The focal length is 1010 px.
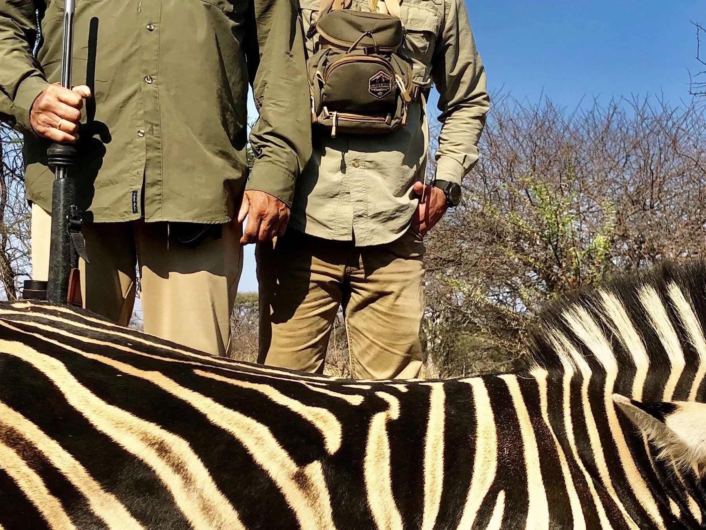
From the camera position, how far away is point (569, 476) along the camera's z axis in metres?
2.91

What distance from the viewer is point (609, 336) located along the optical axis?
331cm

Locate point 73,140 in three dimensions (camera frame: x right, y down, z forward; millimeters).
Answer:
(-1066, -472, 3927)

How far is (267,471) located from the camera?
2.81 metres

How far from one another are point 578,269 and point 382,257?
26.3 ft

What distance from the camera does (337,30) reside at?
4.73 m

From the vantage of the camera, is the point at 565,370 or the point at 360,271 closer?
the point at 565,370

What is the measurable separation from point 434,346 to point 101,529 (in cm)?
1179

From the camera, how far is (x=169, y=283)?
4193 mm

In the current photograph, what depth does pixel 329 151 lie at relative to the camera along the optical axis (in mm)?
4731

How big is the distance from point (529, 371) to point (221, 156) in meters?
1.58

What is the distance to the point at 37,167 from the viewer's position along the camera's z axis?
4.17 metres

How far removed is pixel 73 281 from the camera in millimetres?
4163

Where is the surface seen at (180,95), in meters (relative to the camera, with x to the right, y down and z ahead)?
(-0.69, -0.67, 4.10)

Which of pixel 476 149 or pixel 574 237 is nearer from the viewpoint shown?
pixel 476 149

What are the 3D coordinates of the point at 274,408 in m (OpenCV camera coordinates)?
(-0.23, 0.42, 2.95)

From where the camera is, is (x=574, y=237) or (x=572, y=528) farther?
(x=574, y=237)

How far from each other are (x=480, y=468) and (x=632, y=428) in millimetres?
497

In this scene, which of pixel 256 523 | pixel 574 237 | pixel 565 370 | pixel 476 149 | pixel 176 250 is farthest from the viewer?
pixel 574 237

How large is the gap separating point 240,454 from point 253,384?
271mm

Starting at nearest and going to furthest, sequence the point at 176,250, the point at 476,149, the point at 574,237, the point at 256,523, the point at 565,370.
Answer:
the point at 256,523, the point at 565,370, the point at 176,250, the point at 476,149, the point at 574,237

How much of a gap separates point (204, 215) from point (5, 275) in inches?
465

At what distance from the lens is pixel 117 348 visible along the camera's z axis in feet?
9.87
